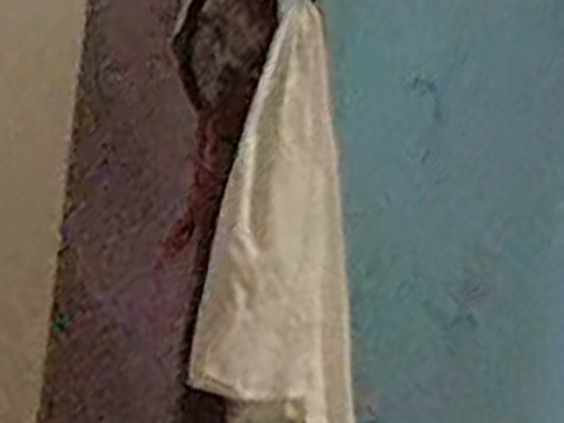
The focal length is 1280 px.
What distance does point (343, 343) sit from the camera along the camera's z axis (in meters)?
0.934

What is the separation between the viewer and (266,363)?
890 mm

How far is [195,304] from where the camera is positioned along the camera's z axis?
884mm

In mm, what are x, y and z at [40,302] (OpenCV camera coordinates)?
(-112, 42, 595)

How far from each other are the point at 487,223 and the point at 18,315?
81.6 cm

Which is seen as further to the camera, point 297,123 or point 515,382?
point 515,382

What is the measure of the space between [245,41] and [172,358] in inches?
8.90

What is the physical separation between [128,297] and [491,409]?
60.8 cm

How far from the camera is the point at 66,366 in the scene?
94.7 centimetres

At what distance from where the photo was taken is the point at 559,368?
1.312 m

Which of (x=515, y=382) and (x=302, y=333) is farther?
(x=515, y=382)

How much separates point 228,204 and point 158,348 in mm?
119

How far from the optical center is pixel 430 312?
4.768ft

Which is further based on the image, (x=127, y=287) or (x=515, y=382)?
(x=515, y=382)

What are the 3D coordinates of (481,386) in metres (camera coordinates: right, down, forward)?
(0.219, 0.192, 1.408)

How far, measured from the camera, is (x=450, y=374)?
1439 mm

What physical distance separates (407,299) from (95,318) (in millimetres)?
577

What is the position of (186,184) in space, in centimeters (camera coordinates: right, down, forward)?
(-6.8, -1.9, 91.3)

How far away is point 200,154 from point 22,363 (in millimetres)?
338

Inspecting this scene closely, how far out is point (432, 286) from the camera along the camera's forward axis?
4.667ft

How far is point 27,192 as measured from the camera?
596mm
